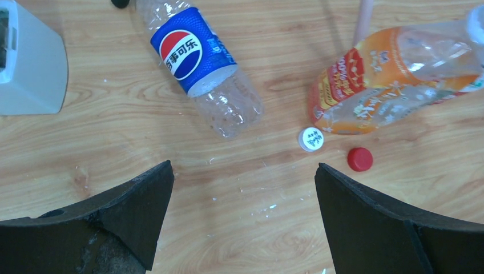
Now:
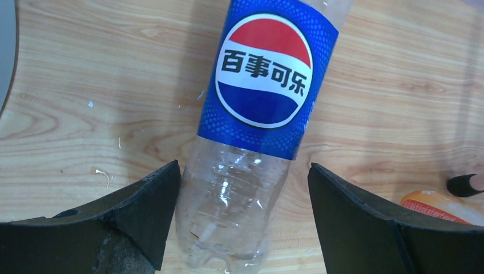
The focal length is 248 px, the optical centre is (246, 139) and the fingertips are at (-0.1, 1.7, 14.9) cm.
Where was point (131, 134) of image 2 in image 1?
[128, 90]
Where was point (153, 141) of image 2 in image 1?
[141, 91]
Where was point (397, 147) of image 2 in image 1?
[294, 64]
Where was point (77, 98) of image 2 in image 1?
[98, 79]
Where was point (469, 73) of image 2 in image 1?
[326, 12]
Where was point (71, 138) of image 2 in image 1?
[99, 98]
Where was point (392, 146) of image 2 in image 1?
[290, 64]
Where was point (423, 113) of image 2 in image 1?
[304, 41]
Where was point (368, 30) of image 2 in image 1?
[246, 7]
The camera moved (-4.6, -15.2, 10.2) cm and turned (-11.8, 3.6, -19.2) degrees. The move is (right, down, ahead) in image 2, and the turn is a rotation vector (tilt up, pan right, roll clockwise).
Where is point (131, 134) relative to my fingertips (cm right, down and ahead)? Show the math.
In image 1: (128, 90)
Lens distortion: small
With the camera's turn undone = (128, 90) rotated by (11.8, -3.6, 19.2) degrees = (132, -12)
Parallax in y = -12 - 134 = -146 px
Pixels from centre = -12 - 139 = -151 px
Depth = (focal length * move down - pixels from centre * move ahead) / parallax = (248 * (-15.2) - (-151) * 10.2) / (-146) = (-3769.6 - (-1540.2)) / (-146) = -2229.4 / (-146) = 15.3 cm
Right of the camera = (x - centre x) * depth / focal length = (131 - 246) * 15.3 / 248 = -7.1 cm
Down from the camera = (y - centre y) * depth / focal length = (134 - 139) * 15.3 / 248 = -0.3 cm
From the fingertips = (right, down, depth) - fingertips = (-7.1, -0.3, 15.3) - (-0.1, 1.7, 14.9) = (-7.0, -2.0, 0.4) cm
Between the fingers? no
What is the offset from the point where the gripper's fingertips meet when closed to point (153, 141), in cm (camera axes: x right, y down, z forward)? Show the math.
In image 1: (141, 91)
Lens distortion: small
With the camera's turn undone = (141, 91) rotated by (11.8, -3.6, 19.2) degrees = (146, -6)
Parallax in y = -6 - 141 = -147 px
Pixels from centre = -6 - 139 = -145 px
Depth = (focal length * move down - pixels from centre * move ahead) / parallax = (248 * (-15.2) - (-145) * 10.2) / (-147) = (-3769.6 - (-1479)) / (-147) = -2290.6 / (-147) = 15.6 cm
Right of the camera = (x - centre x) * depth / focal length = (153 - 246) * 15.6 / 248 = -5.8 cm
Down from the camera = (y - centre y) * depth / focal length = (141 - 139) * 15.6 / 248 = 0.1 cm
From the fingertips = (right, down, depth) - fingertips = (-5.8, 0.1, 15.6) - (-0.1, 1.7, 14.9) = (-5.7, -1.6, 0.7) cm
Between the fingers? no
